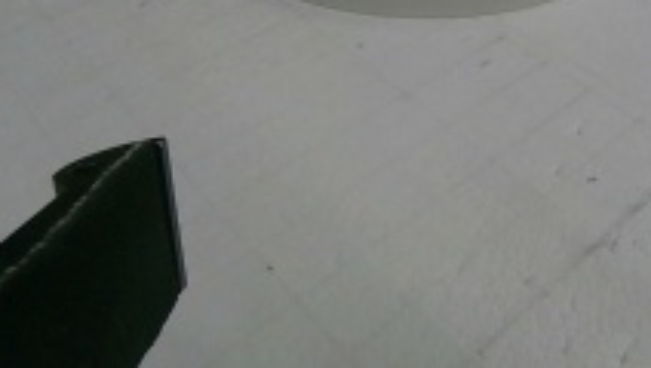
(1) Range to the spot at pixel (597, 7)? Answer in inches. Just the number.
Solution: 9.5
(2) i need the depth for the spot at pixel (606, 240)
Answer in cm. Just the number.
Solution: 17.2
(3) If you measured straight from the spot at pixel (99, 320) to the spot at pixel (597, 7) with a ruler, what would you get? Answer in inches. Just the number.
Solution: 8.8
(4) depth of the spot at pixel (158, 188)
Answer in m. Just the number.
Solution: 0.090
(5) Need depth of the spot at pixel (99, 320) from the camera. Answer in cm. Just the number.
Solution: 7.6
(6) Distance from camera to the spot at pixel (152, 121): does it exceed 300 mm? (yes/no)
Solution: no
